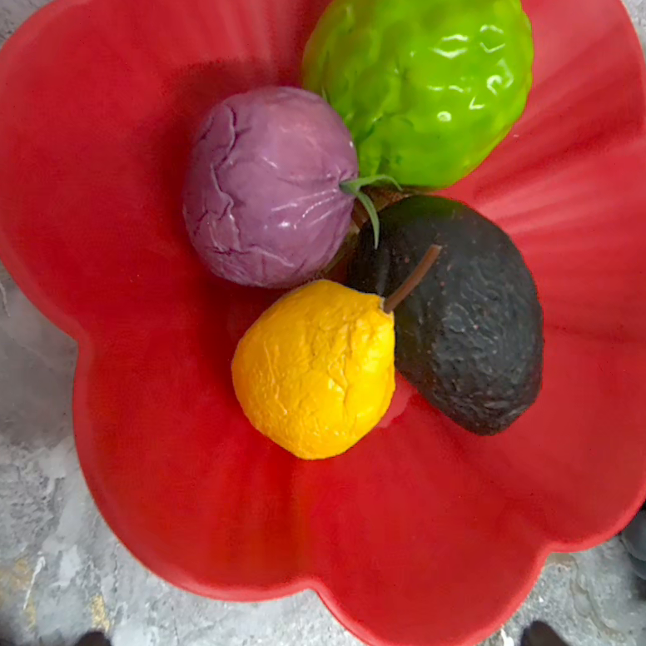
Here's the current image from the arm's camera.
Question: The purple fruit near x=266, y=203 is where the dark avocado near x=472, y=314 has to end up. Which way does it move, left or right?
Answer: left

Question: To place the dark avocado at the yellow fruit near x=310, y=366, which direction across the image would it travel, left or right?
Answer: left

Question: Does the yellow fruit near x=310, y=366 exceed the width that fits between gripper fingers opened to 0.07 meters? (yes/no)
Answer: No.

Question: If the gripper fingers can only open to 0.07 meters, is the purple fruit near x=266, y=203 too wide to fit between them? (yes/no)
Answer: No.

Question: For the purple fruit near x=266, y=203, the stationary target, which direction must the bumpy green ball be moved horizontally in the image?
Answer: left

